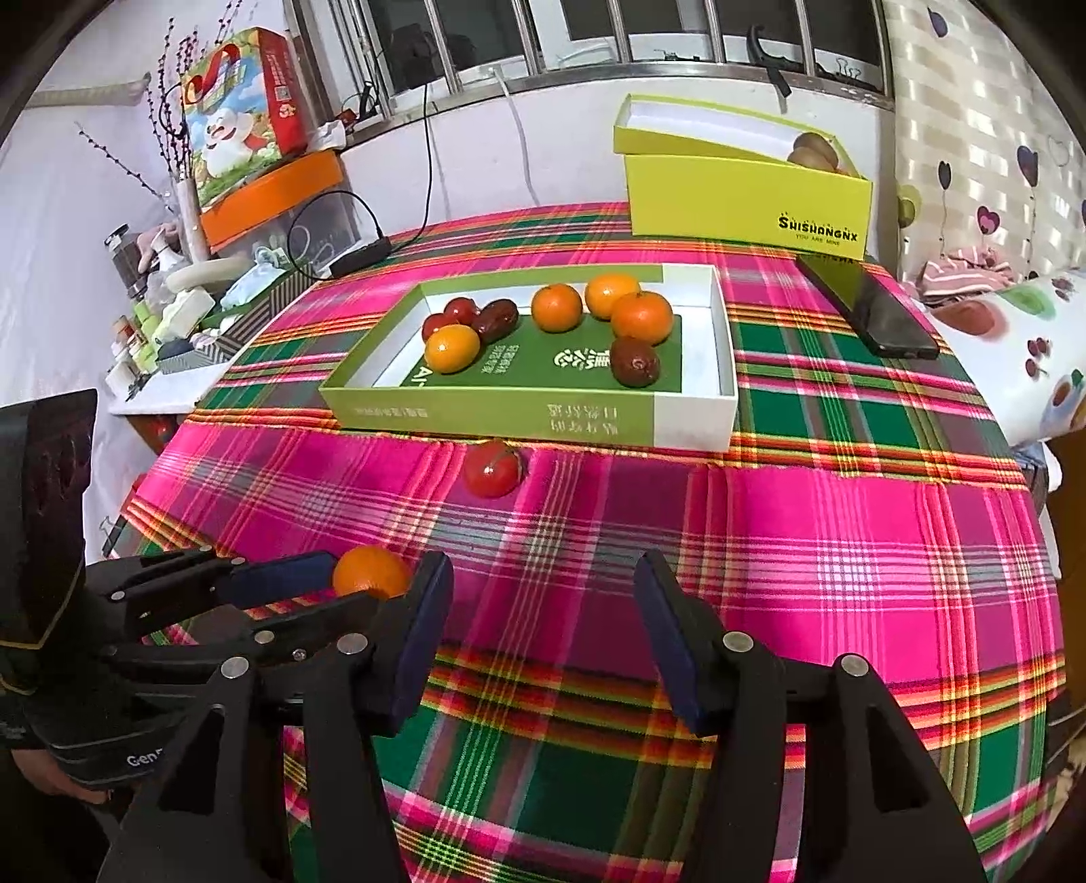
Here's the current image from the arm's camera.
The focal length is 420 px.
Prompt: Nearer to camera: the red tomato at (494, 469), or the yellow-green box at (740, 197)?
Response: red tomato

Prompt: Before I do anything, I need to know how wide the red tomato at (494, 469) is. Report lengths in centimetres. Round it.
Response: 3

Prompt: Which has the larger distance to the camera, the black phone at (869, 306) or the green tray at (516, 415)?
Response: black phone

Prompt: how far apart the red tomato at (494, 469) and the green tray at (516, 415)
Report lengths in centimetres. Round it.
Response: 3

